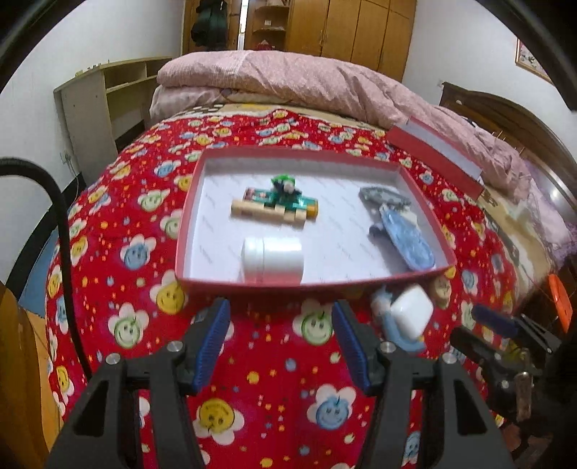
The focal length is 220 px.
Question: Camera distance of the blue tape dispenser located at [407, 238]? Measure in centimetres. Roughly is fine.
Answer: 20 centimetres

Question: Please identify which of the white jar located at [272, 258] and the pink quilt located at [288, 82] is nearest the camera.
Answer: The white jar

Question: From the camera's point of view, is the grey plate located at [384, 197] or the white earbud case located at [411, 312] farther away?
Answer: The grey plate

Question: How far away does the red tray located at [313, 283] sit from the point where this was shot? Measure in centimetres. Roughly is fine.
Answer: 16 centimetres

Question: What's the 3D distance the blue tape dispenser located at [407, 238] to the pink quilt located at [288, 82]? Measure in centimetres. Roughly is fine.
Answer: 67 centimetres

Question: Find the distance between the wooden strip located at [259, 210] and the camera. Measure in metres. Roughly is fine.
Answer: 0.22 metres

